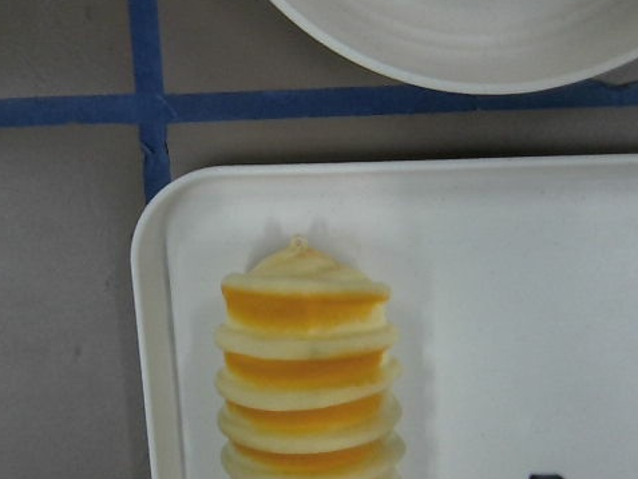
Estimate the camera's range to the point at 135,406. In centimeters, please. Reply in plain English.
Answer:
The distance between the lens and the point at 135,406 is 24.1 centimeters.
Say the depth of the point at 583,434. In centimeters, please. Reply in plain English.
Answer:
The camera is separated from the point at 583,434 by 24.8 centimeters.
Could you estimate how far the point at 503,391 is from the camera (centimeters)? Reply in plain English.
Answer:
Looking through the camera, the point at 503,391 is about 24.3 centimeters away.
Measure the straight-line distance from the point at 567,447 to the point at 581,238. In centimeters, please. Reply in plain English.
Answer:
Going straight from the point at 567,447 to the point at 581,238 covers 8.5 centimeters.
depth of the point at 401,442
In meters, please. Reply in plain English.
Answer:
The range from the camera to the point at 401,442 is 0.225 meters.
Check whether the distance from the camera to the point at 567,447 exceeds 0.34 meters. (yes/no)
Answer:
no
